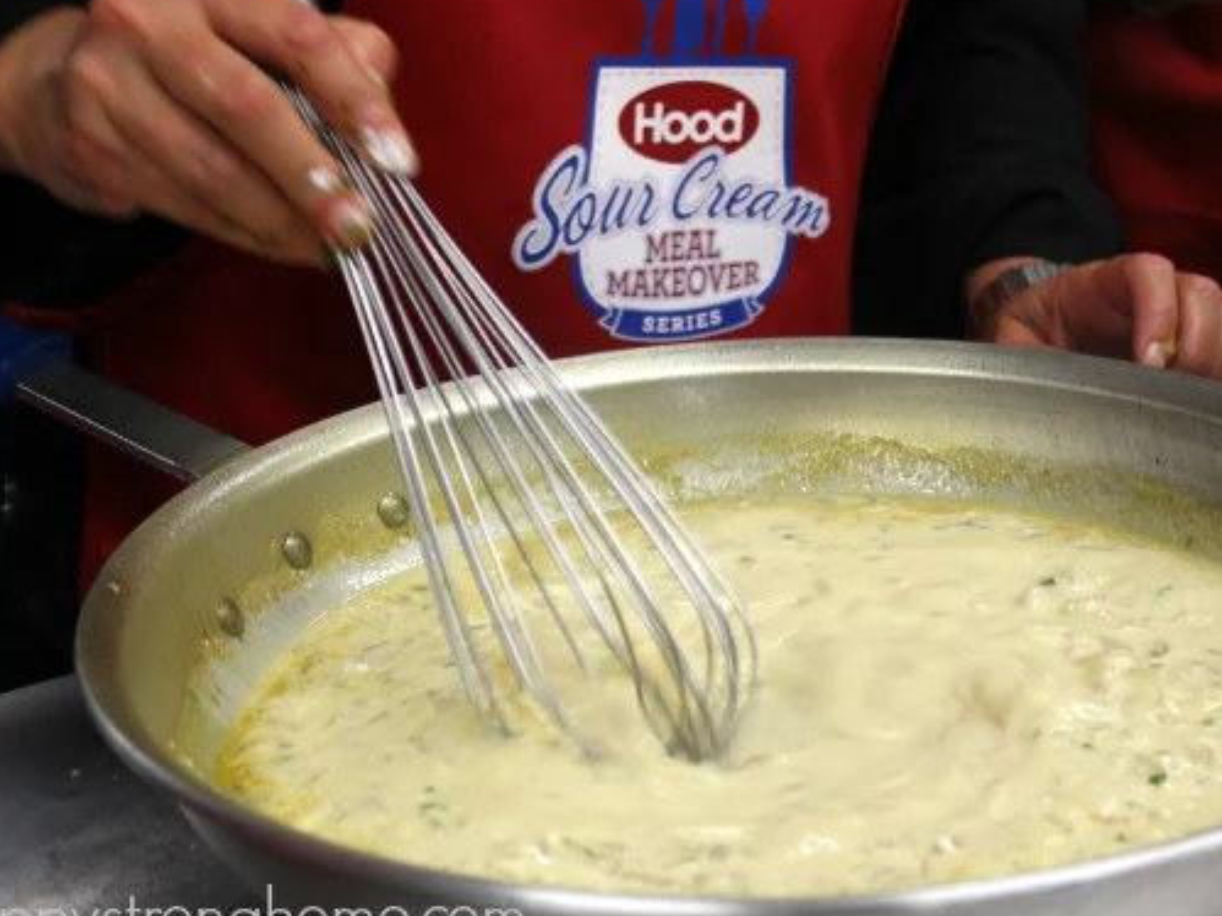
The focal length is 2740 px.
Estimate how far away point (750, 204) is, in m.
0.887
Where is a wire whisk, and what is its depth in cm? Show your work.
Pixel: (530, 493)
Edge pixels: (290, 91), (701, 758)
Size in the image = √((701 - 290)² + (758 - 91)²) = 783 px
Actual size ≈ 19.5 cm
Depth = focal length × actual size / size in the image = 2740 × 19.5 / 783 = 68.2 cm
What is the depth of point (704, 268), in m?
0.884
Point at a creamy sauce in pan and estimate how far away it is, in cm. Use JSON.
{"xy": [846, 711], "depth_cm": 65.2}
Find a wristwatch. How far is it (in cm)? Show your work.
Pixel: (1010, 290)
Edge pixels: (970, 319), (1073, 265)
Size in the image = √((1073 - 970)² + (319 - 265)²) = 116 px
Actual size ≈ 3.9 cm
Depth = focal length × actual size / size in the image = 2740 × 3.9 / 116 = 92.1 cm
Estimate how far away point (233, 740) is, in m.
0.677
